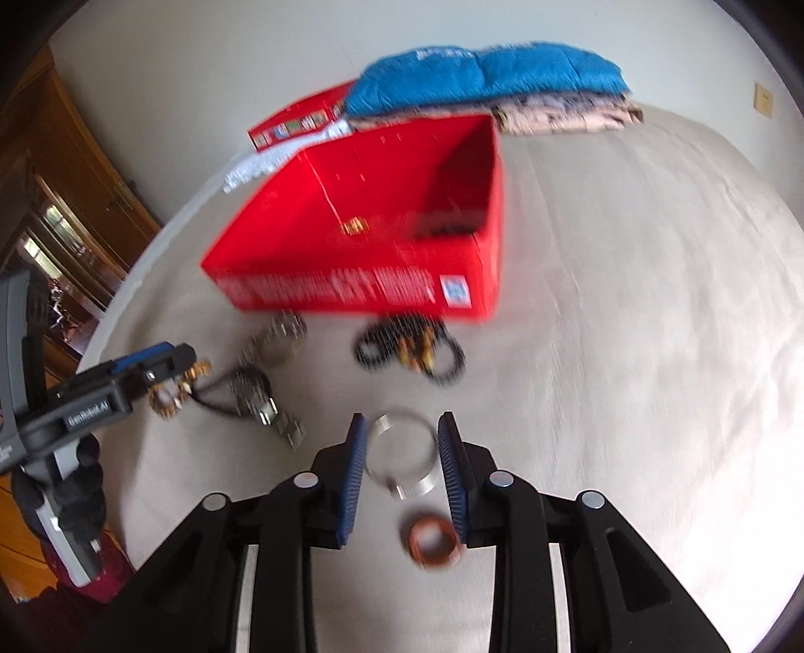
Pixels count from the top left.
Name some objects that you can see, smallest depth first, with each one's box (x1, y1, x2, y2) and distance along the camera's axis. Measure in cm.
1. reddish brown ring: [408, 515, 462, 567], 14.0 cm
2. silver bangle bracelet: [365, 410, 439, 499], 15.8 cm
3. black beaded bracelet: [354, 314, 465, 385], 20.0 cm
4. silver bracelet: [231, 371, 306, 451], 21.3 cm
5. silver bracelet: [240, 311, 307, 368], 24.5 cm
6. red cardboard box: [201, 115, 502, 318], 28.9 cm
7. folded patterned fabric: [346, 92, 643, 135], 32.0 cm
8. red cardboard box: [248, 80, 354, 152], 47.3 cm

